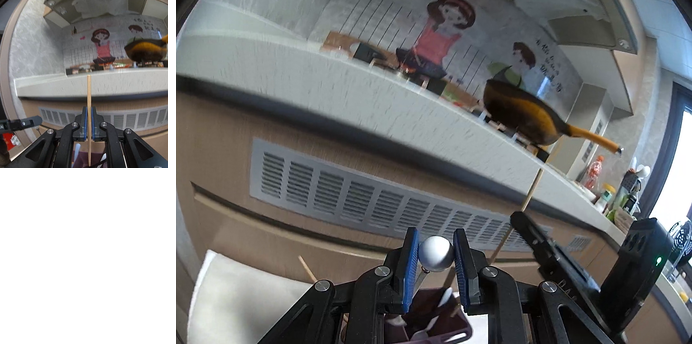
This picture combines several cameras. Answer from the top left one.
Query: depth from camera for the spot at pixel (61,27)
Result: roughly 80.6 centimetres
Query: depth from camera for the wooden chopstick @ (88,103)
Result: roughly 11.4 centimetres
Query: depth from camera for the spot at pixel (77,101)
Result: roughly 23.5 centimetres
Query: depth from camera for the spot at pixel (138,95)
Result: roughly 16.9 centimetres
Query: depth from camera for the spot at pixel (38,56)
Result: roughly 54.2 centimetres
